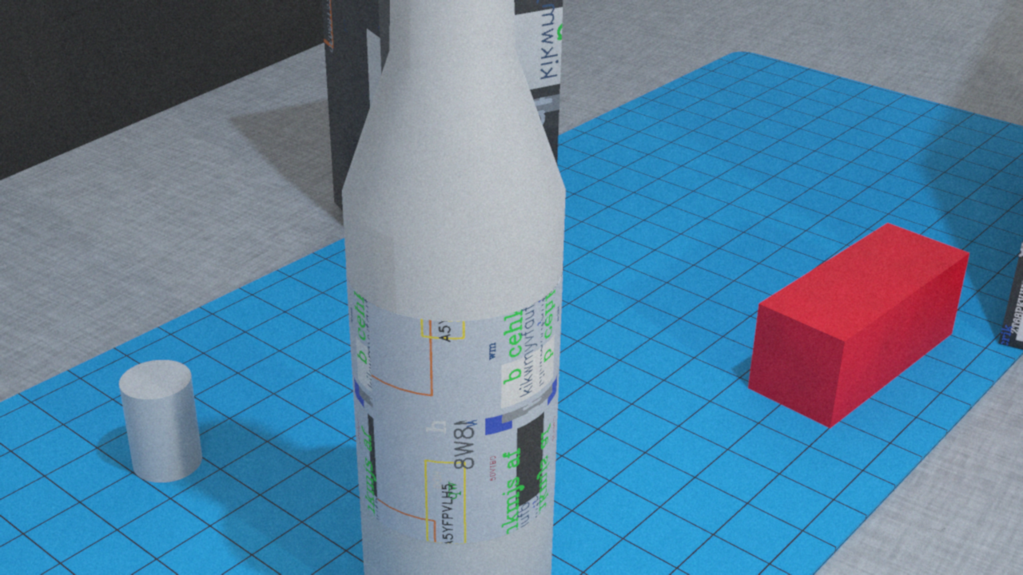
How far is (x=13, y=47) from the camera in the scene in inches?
33.13

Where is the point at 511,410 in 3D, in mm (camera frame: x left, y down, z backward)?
(0, 34, -355)

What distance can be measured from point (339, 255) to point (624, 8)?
40.7 cm

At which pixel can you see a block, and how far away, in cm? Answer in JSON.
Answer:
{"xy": [856, 323], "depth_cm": 48.2}

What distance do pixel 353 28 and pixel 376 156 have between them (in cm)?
25.7

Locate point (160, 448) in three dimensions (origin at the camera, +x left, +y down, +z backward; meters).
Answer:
(0.122, 0.056, -0.450)

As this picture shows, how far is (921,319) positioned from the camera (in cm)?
51.8

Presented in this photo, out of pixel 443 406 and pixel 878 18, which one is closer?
pixel 443 406

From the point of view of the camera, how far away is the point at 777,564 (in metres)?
0.42

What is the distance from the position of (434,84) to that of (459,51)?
0.01 m

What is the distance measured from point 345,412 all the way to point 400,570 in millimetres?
121

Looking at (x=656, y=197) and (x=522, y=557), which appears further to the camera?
(x=656, y=197)

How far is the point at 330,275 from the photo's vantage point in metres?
0.59

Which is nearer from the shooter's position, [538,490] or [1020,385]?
[538,490]

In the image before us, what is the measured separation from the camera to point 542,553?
39.5 cm

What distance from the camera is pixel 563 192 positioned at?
1.132 feet

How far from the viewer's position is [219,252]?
0.61 metres

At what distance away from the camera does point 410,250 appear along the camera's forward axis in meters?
0.33
